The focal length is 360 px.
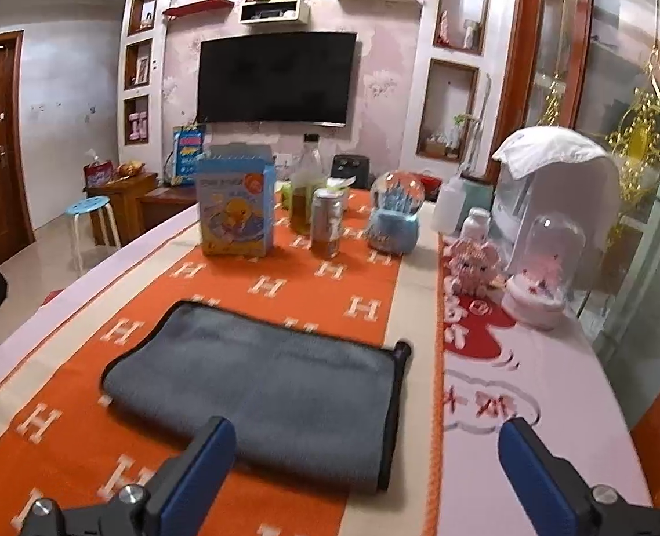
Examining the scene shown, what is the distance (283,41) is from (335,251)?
204.3cm

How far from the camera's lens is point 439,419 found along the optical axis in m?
0.324

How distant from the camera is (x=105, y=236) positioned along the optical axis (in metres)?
2.290

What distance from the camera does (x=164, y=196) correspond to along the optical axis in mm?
2311

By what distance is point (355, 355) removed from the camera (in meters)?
0.393

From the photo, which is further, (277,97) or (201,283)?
(277,97)

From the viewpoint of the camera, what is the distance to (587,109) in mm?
629

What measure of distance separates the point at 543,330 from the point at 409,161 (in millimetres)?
1815

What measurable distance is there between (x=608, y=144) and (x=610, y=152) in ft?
0.088

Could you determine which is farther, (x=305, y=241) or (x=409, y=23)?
(x=409, y=23)

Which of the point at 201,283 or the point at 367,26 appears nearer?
the point at 201,283

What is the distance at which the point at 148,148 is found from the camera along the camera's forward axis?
2.488 metres

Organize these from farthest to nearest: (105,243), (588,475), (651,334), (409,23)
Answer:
1. (105,243)
2. (409,23)
3. (651,334)
4. (588,475)

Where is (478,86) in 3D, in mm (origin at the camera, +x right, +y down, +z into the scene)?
(840, -1122, 1791)

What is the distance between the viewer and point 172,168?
2.509 metres

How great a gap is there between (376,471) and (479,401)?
17.1 centimetres

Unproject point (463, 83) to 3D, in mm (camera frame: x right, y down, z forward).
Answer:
(782, -1185, 1884)

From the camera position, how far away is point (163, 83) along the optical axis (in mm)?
2302

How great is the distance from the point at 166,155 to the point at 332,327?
2.673 metres

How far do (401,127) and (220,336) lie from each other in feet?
6.714

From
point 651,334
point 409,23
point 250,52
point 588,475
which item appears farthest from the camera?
point 250,52

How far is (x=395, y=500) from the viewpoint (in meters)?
0.242

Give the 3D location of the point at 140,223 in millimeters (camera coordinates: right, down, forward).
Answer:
(-1435, -376, 2410)
